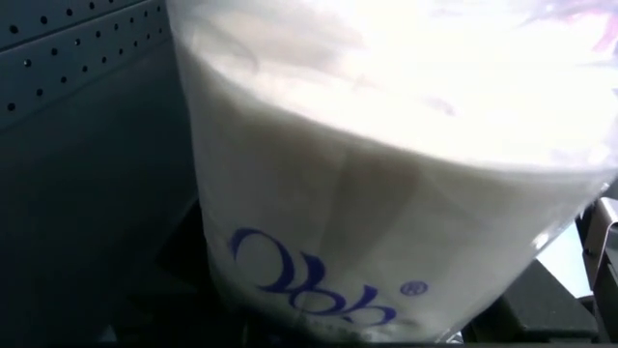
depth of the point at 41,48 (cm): 24.2
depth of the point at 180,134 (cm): 25.9
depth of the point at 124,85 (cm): 29.2
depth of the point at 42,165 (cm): 21.3
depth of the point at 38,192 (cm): 20.0
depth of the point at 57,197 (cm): 20.1
